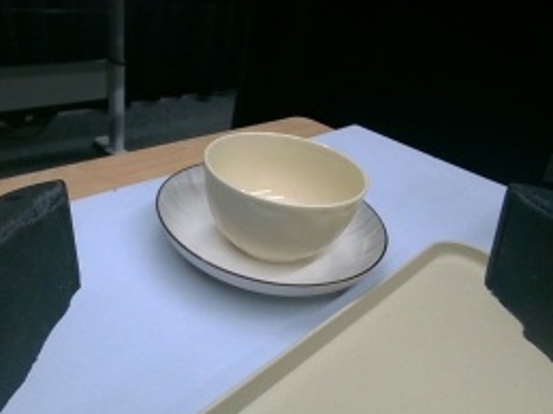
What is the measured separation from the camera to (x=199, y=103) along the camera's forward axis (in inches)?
110.93

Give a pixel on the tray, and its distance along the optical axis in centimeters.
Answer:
(425, 395), 26.8 centimeters

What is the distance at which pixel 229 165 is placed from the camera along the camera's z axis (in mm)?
376

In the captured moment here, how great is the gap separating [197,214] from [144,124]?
6.952ft

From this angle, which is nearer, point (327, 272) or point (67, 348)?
point (67, 348)

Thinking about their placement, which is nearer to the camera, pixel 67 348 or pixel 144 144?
pixel 67 348

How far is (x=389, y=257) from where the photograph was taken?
0.396 meters

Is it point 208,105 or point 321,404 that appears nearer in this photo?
point 321,404

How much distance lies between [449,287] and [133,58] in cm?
237.6

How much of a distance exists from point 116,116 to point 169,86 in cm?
86.3

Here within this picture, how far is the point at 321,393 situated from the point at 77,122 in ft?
7.435

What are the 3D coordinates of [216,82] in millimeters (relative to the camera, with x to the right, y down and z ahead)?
(-371, -765, 2856)

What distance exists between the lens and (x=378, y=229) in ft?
1.224

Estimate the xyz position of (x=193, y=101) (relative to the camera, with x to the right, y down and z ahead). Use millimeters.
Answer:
(-512, -643, 2826)

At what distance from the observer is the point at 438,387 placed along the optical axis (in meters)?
0.276

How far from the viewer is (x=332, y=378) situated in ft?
0.872

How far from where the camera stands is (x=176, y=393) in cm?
24.0

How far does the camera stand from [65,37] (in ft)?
6.195
